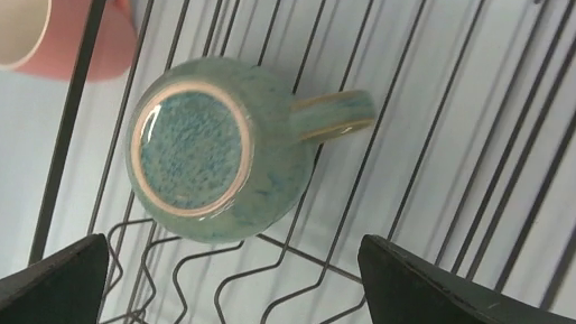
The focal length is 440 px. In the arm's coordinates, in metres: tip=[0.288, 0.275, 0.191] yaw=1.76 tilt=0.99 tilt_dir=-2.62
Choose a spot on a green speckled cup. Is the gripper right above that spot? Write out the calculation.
Green speckled cup: pixel (222, 141)
Spot straight below the gripper: (343, 223)
Error right in the picture ≈ -0.037 m
Error up in the picture ≈ 0.045 m
Picture right, in the arm's axes = (cos(yaw), sin(yaw)) = (cos(1.76), sin(1.76)) = (-0.188, 0.982)
Picture up, in the arm's axes = (-sin(yaw), cos(yaw)) = (-0.982, -0.188)
Move = error right * picture right + error up * picture up = -0.037 * (-0.188, 0.982) + 0.045 * (-0.982, -0.188) = (-0.037, -0.045) m
Goal = tip + move = (0.288, 0.275) + (-0.037, -0.045) = (0.251, 0.230) m
Distance to move = sqrt((-0.037)^2 + (-0.045)^2) = 0.058 m
Lined up (within 0.02 m)? 0.058 >= 0.02, so no
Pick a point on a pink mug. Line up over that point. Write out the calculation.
Pink mug: pixel (30, 1)
Spot straight below the gripper: (343, 223)
Error right in the picture ≈ -0.218 m
Error up in the picture ≈ 0.168 m
Picture right, in the arm's axes = (cos(yaw), sin(yaw)) = (cos(1.76), sin(1.76)) = (-0.188, 0.982)
Picture up, in the arm's axes = (-sin(yaw), cos(yaw)) = (-0.982, -0.188)
Move = error right * picture right + error up * picture up = -0.218 * (-0.188, 0.982) + 0.168 * (-0.982, -0.188) = (-0.124, -0.246) m
Goal = tip + move = (0.288, 0.275) + (-0.124, -0.246) = (0.164, 0.029) m
Distance to move = sqrt((-0.124)^2 + (-0.246)^2) = 0.275 m
Lined up to begin with (within 0.02 m)? 0.275 >= 0.02, so no
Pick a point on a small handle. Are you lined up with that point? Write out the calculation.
Small handle: pixel (324, 118)
Spot straight below the gripper: (343, 223)
Error right in the picture ≈ 0.010 m, after correcting for the viewing angle (in raw pixels, the point is left of the landing spot)
Error up in the picture ≈ 0.056 m
Picture right, in the arm's axes = (cos(yaw), sin(yaw)) = (cos(1.76), sin(1.76)) = (-0.188, 0.982)
Picture up, in the arm's axes = (-sin(yaw), cos(yaw)) = (-0.982, -0.188)
Move = error right * picture right + error up * picture up = 0.010 * (-0.188, 0.982) + 0.056 * (-0.982, -0.188) = (-0.057, -0.001) m
Goal = tip + move = (0.288, 0.275) + (-0.057, -0.001) = (0.231, 0.274) m
Distance to move = sqrt((-0.057)^2 + (-0.001)^2) = 0.057 m
Lined up (within 0.02 m)? 0.057 >= 0.02, so no
